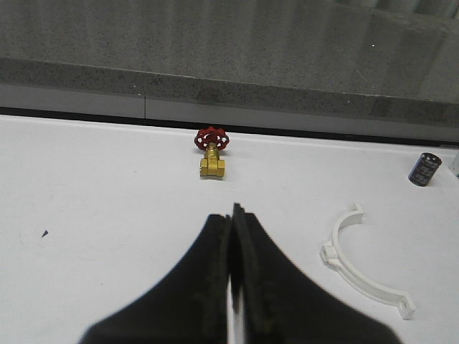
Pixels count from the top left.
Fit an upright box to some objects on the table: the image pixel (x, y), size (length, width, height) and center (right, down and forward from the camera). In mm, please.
white curved plastic part: [331, 253], [139, 71, 17], [144, 100, 410] mm

